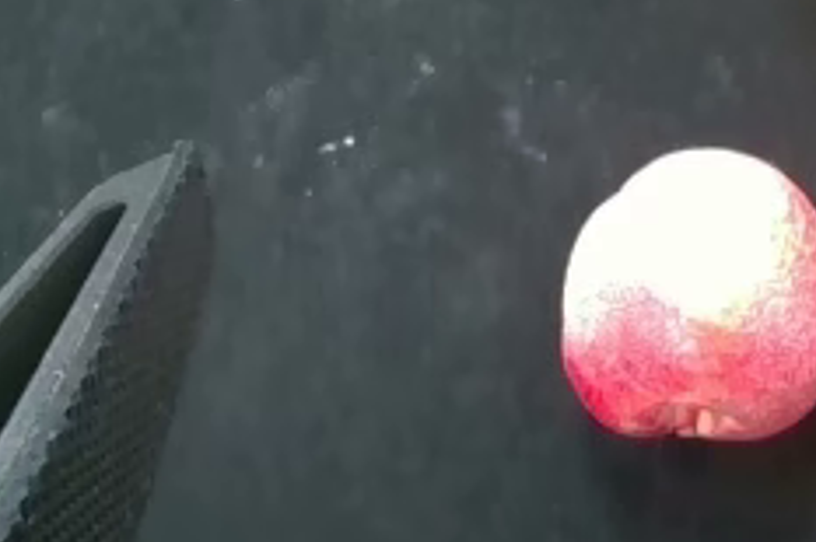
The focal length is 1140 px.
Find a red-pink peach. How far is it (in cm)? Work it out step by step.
Position in the image: (705, 291)
Endpoints: (703, 148), (703, 438)
Size in the image = 438 - 148 = 290 px
True size ≈ 6.9 cm
Distance = focal length · true size / size in the image = 1140 · 6.9 / 290 = 27.1 cm
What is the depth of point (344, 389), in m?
0.325
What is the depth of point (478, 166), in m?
0.342
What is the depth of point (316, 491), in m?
0.316
